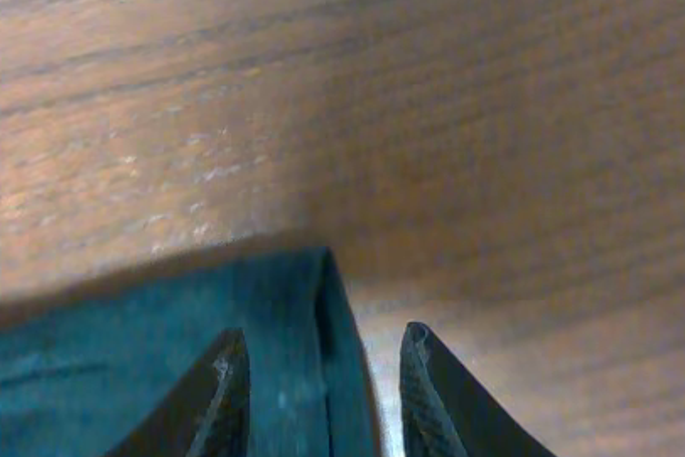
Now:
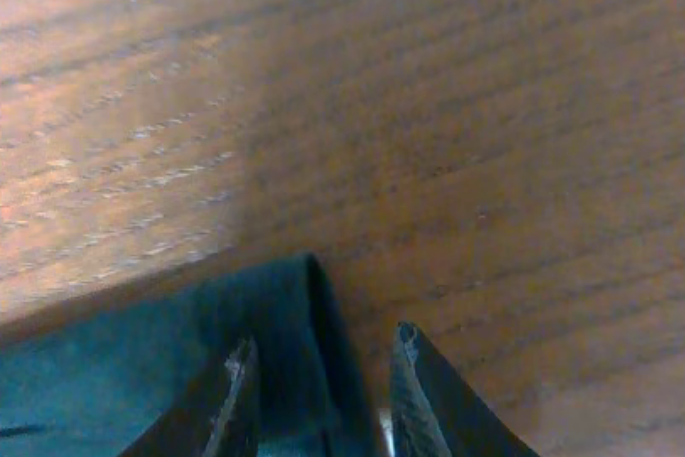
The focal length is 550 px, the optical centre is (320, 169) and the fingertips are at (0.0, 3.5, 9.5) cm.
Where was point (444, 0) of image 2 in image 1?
[427, 54]
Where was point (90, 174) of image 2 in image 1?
[150, 169]
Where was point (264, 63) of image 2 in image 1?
[292, 91]
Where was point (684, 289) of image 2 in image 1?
[595, 270]
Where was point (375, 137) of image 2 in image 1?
[373, 151]
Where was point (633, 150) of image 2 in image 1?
[560, 169]
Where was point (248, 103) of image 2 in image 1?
[279, 121]
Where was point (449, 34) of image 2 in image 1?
[431, 78]
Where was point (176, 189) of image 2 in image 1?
[218, 184]
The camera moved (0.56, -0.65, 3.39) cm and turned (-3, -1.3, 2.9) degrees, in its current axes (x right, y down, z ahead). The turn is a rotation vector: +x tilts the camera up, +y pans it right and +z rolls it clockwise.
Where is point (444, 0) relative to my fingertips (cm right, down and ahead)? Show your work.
In image 1: (427, 54)
Lens distortion: small
With the camera's turn undone = (427, 54) rotated by (3, 1.3, -2.9) degrees = (435, 17)
Disparity in y = 17 - 0 = 17 px
Pixels from centre = 17 - 169 = -152 px
Depth = (focal length * move down - pixels from centre * move ahead) / disparity = (550 * (-0.65) - (-152) * 3.39) / 17 = (-357.5 - (-515.28)) / 17 = 157.78 / 17 = 9.3 cm
Right of the camera = (x - centre x) * depth / focal length = (444 - 320) * 9.3 / 550 = 2.1 cm
Down from the camera = (y - centre y) * depth / focal length = (0 - 169) * 9.3 / 550 = -2.9 cm
From the fingertips = (right, down, depth) - fingertips = (2.1, -2.9, 9.3) - (0.0, 3.5, 9.5) = (2.1, -6.4, -0.2) cm
Would the fingertips close on that exact spot? no
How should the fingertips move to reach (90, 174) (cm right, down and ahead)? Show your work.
In image 1: (150, 169)
Lens distortion: small
With the camera's turn undone = (150, 169) rotated by (3, 1.3, -2.9) degrees = (163, 149)
Disparity in x = 163 - 90 = 73 px
Pixels from centre = 163 - 320 = -157 px
Depth = (focal length * move right - pixels from centre * move ahead) / disparity = (550 * 0.56 - (-157) * 3.39) / 73 = (308 - (-532.23)) / 73 = 840.23 / 73 = 11.5 cm
Right of the camera = (x - centre x) * depth / focal length = (90 - 320) * 11.5 / 550 = -4.8 cm
Down from the camera = (y - centre y) * depth / focal length = (174 - 169) * 11.5 / 550 = 0.1 cm
From the fingertips = (right, down, depth) - fingertips = (-4.8, 0.1, 11.5) - (0.0, 3.5, 9.5) = (-4.8, -3.4, 2.0) cm
Would the fingertips close on that exact spot? no
